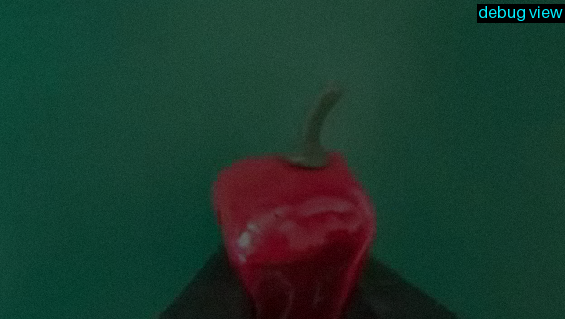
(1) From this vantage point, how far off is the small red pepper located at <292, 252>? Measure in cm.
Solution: Approximately 8.5 cm.
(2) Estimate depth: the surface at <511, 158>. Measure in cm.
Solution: About 15.3 cm from the camera.
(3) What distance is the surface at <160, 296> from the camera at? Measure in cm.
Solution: 13.7 cm, roughly.
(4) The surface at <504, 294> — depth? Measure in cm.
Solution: Estimated at 15.1 cm.
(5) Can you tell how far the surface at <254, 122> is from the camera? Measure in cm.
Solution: Maybe 14.2 cm.
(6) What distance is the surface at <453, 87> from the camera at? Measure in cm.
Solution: Looks like 15.2 cm.
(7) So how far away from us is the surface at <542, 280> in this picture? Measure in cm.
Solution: Roughly 15.3 cm.
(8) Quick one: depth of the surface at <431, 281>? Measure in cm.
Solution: It's roughly 14.9 cm from the lens.
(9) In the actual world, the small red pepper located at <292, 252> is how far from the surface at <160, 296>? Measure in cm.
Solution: Estimated: 6.3 cm.
